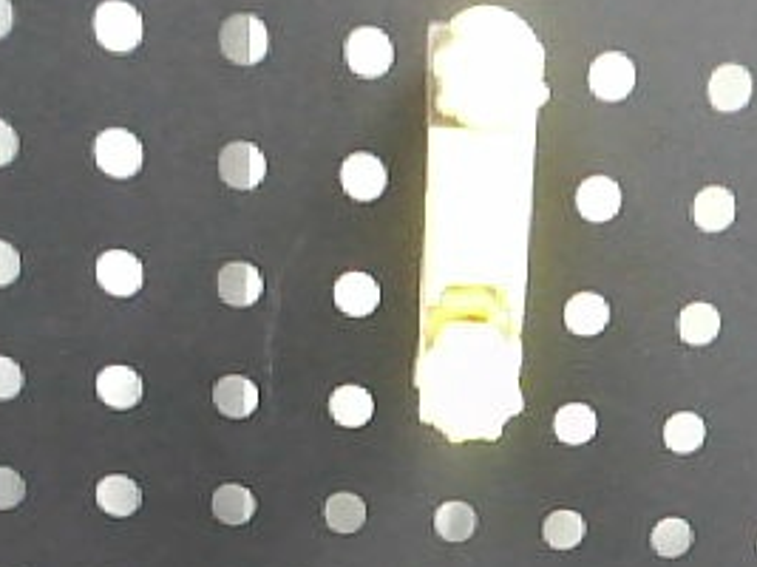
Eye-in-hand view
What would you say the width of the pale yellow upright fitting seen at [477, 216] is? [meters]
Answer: I'd say 0.014 m.
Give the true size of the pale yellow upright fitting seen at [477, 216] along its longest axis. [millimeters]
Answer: Roughly 55 mm.
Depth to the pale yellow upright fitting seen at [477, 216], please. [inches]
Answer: The depth is 7.0 in.
